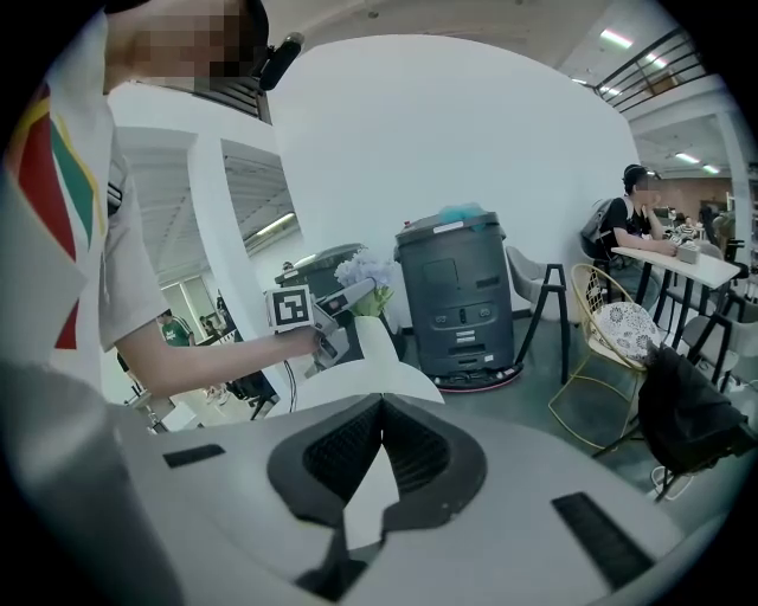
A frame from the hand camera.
true width of the grey machine located at (456, 291) (inches) ... 21.8
